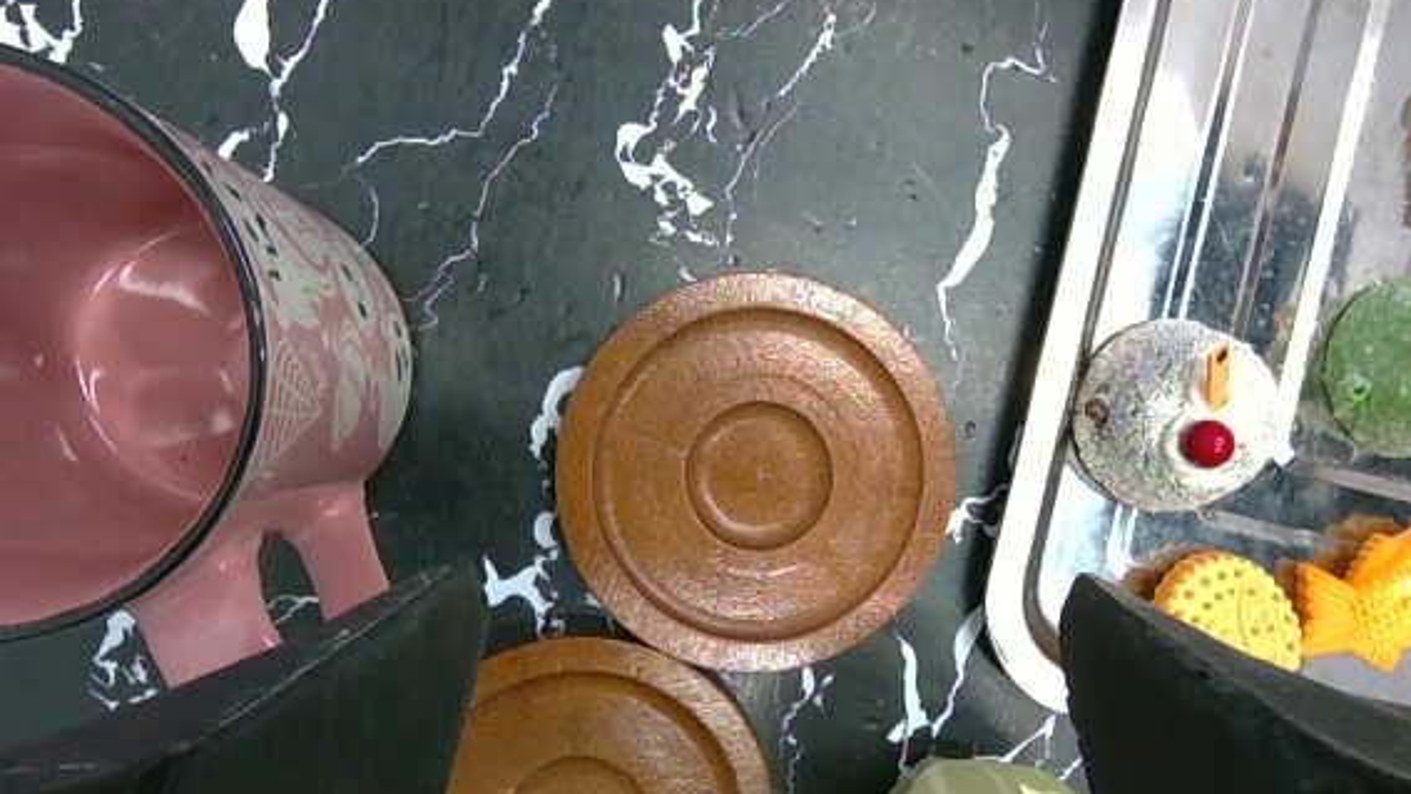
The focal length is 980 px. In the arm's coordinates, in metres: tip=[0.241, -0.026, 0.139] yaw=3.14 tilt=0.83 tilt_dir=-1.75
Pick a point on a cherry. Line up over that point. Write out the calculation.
Cherry: pixel (1208, 441)
Going straight down, the gripper lands at: (692, 510)
Gap right in the image ≈ 0.131 m
Gap up in the image ≈ 0.018 m
Image right, in the arm's axes = (cos(yaw), sin(yaw)) = (cos(3.14), sin(3.14)) = (-1.000, 0.002)
Image up, in the arm's axes = (-sin(yaw), cos(yaw)) = (-0.002, -1.000)
Move = gap right × image right + gap up × image up = 0.131 × (-1.000, 0.002) + 0.018 × (-0.002, -1.000) = (-0.131, -0.018) m
New position = tip + move = (0.241, -0.026) + (-0.131, -0.018) = (0.110, -0.044) m
Length of the move = √((-0.131)² + (-0.018)²) = 0.132 m
Lined up before the move (within 0.02 m)? 0.132 ≥ 0.02, so no
